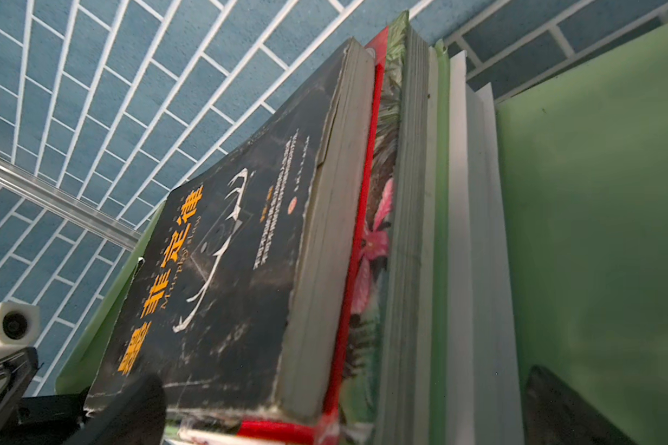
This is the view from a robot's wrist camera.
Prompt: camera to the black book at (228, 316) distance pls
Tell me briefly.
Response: The camera sees the black book at (228, 316) at a depth of 5.3 inches.

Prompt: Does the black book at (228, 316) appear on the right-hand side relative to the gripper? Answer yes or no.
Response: no

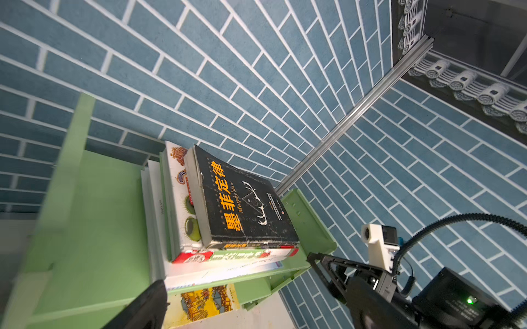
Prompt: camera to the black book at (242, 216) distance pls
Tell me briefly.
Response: The camera sees the black book at (242, 216) at a depth of 10.8 inches.

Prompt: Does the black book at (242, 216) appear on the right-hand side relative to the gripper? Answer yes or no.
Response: no

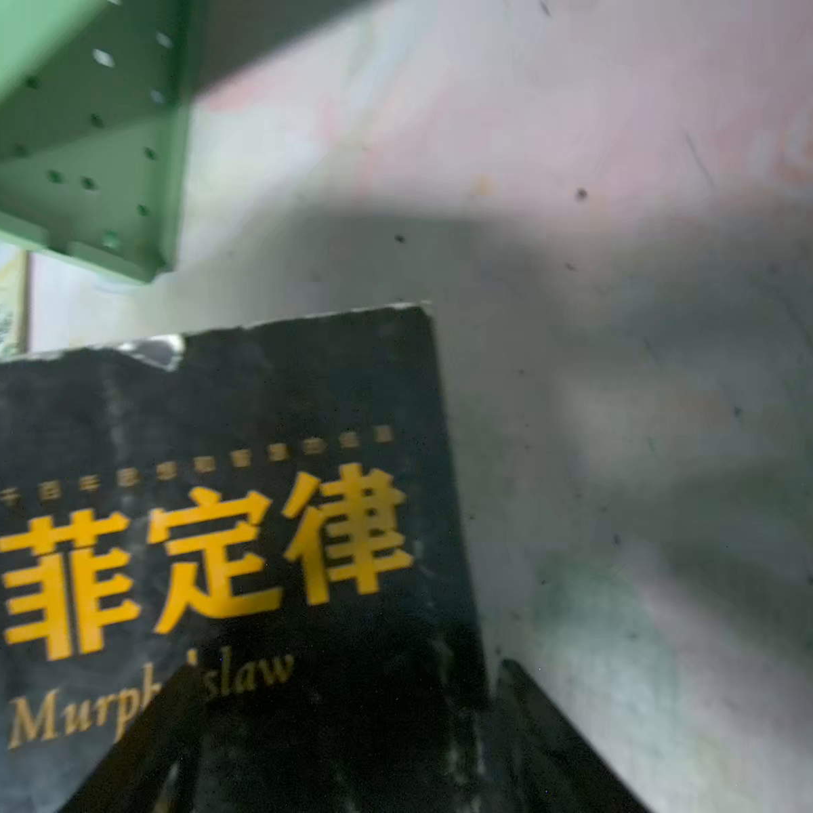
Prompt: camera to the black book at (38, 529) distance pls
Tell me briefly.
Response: The camera sees the black book at (38, 529) at a depth of 3.3 inches.

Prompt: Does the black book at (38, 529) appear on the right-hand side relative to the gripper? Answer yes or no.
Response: no

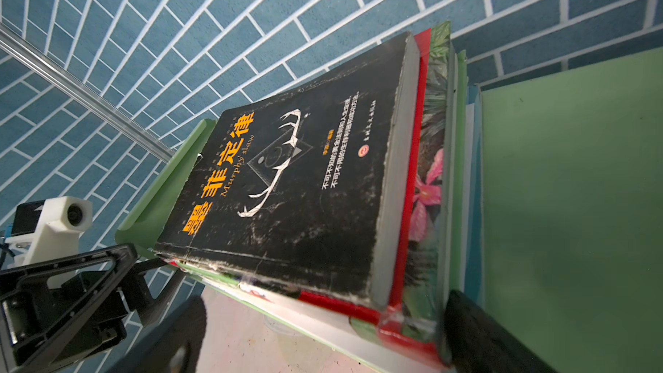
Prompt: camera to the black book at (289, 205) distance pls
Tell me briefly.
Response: The camera sees the black book at (289, 205) at a depth of 5.5 inches.

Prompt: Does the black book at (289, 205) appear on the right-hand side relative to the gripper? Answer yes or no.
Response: no

